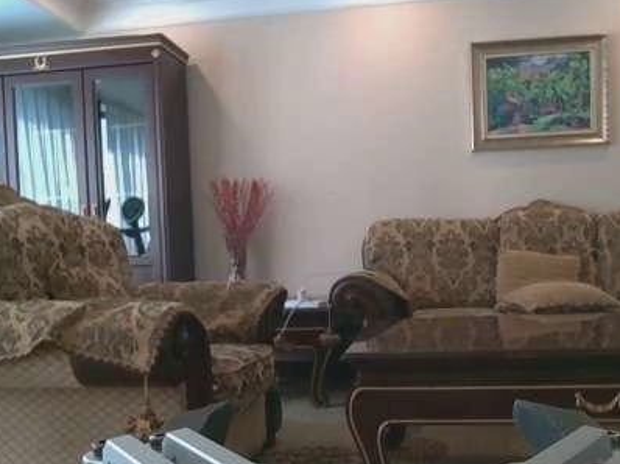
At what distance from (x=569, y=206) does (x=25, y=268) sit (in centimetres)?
305.5

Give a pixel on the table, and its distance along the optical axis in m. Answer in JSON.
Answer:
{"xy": [586, 358], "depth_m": 1.588}

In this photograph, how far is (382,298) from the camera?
2984 mm

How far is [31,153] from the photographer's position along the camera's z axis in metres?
3.997

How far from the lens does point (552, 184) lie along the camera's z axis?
12.300ft

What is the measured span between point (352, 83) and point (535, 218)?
1440mm

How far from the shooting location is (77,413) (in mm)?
1715

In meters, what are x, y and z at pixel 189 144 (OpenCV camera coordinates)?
(-0.799, -0.579, 4.176)

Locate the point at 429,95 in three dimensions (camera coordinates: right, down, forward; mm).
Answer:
(756, -858, 3917)

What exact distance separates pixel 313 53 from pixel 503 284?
6.333 ft

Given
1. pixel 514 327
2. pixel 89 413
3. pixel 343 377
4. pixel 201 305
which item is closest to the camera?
pixel 89 413

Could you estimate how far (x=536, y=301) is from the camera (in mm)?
2824

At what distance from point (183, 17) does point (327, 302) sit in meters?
2.322

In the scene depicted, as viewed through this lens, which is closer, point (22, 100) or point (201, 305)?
point (201, 305)

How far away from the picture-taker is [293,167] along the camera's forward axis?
13.335 feet

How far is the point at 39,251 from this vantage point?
209.1 cm

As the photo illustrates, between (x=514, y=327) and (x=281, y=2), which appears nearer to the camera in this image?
(x=514, y=327)

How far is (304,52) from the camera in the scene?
13.399 feet
